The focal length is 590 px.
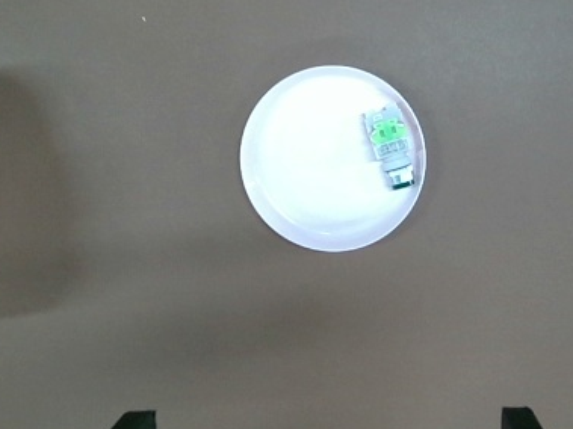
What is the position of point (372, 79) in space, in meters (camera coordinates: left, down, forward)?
(-0.085, -0.133, 0.567)

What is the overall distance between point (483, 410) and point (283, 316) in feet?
0.778

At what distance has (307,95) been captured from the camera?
1.923ft

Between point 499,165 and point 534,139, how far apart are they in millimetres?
43

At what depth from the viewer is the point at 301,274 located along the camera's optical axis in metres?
0.618

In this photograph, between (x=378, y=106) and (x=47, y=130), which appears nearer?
(x=378, y=106)

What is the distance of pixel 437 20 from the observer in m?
0.559

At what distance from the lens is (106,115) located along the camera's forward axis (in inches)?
24.63

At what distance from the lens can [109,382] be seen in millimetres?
669

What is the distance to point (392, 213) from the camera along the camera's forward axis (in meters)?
0.585

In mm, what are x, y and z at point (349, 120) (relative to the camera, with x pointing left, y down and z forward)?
(-65, -95, 584)

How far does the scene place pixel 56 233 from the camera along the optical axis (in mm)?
652

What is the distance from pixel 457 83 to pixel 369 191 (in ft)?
0.455

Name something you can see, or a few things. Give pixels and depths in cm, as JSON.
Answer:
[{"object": "white plate", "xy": [297, 166], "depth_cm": 59.9}]

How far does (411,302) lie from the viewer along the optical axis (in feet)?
1.981

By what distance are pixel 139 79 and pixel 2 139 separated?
0.159 meters

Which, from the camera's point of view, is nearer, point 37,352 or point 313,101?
point 313,101

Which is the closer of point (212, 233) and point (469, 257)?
point (469, 257)
